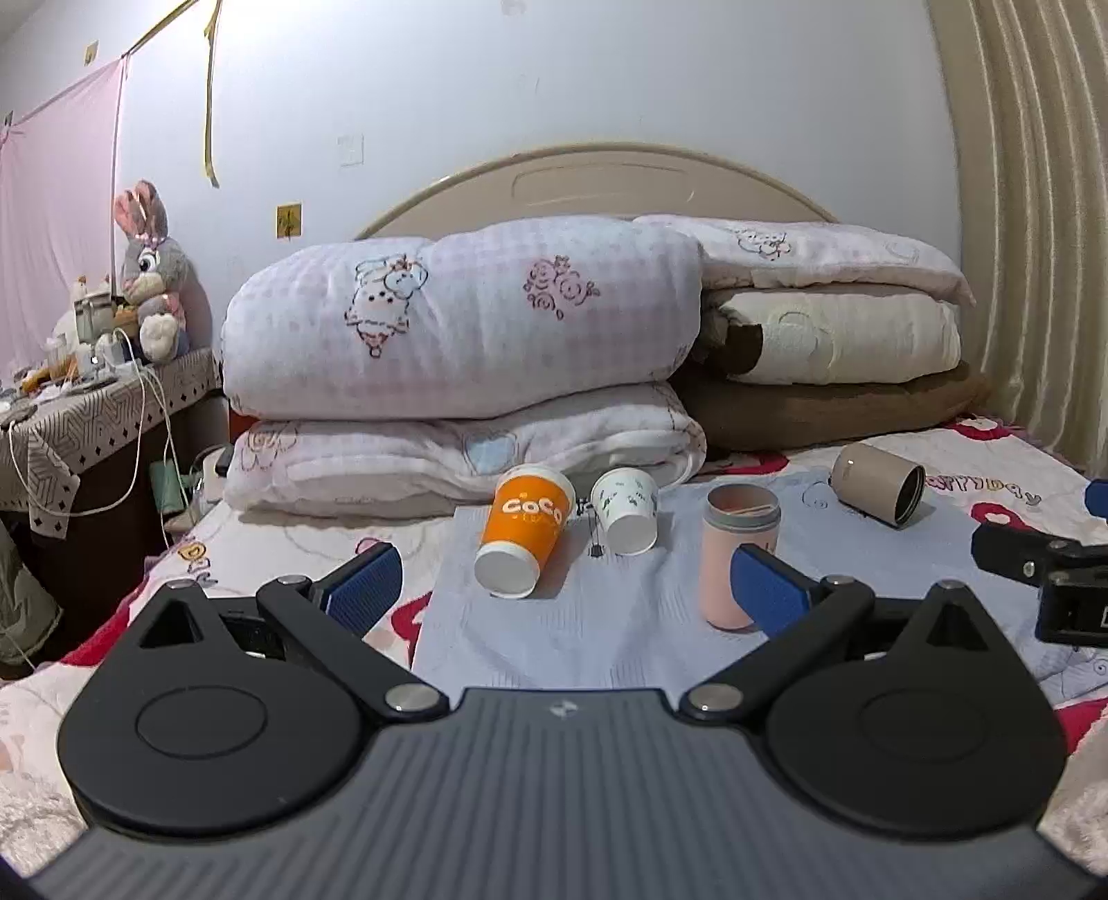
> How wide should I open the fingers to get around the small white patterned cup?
66 mm
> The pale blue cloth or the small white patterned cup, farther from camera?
the small white patterned cup
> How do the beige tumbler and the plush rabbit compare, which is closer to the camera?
the beige tumbler
